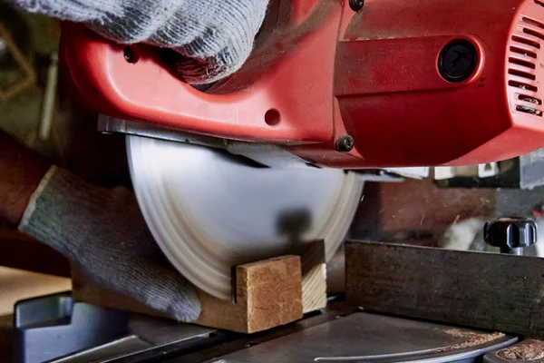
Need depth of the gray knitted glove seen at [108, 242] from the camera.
It's 38.4 inches away.

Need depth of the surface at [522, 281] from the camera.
It's 35.1 inches away.

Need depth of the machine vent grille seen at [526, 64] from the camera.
It's 32.2 inches away.

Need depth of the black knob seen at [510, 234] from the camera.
It's 36.3 inches away.

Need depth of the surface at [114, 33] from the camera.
It's 25.9 inches away.

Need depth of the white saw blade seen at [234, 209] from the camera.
It's 38.0 inches away.

